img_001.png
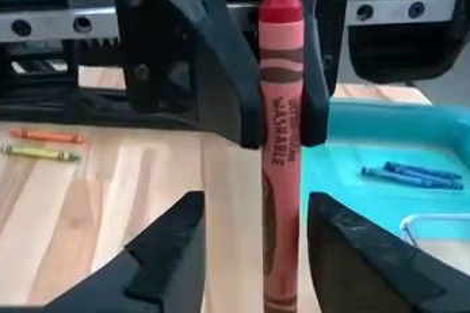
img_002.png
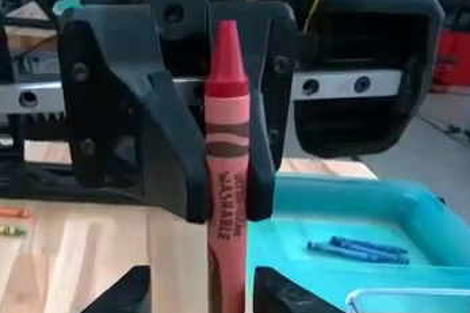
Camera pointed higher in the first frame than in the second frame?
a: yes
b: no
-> b
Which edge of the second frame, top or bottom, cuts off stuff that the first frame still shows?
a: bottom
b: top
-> a
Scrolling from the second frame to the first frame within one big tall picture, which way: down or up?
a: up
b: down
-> b
